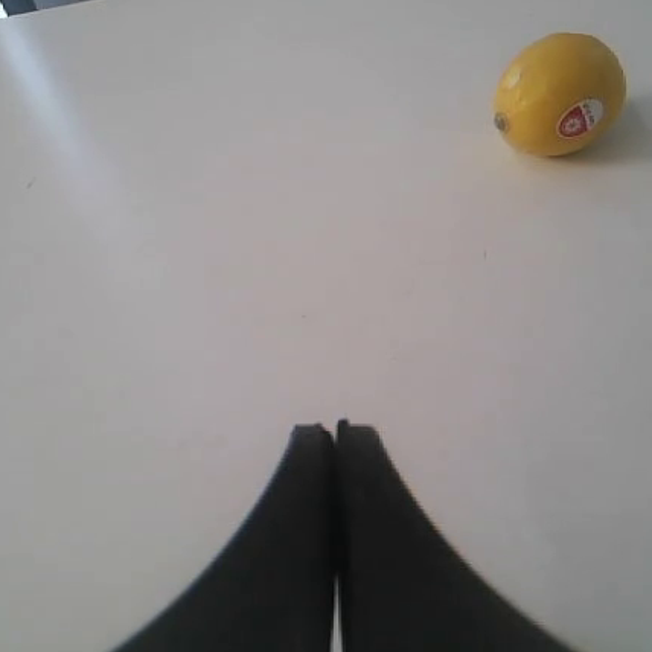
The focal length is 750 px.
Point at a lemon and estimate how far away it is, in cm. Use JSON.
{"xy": [561, 92], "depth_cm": 34.3}
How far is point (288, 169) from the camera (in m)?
0.423
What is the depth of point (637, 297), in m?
0.301
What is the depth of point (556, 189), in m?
0.364
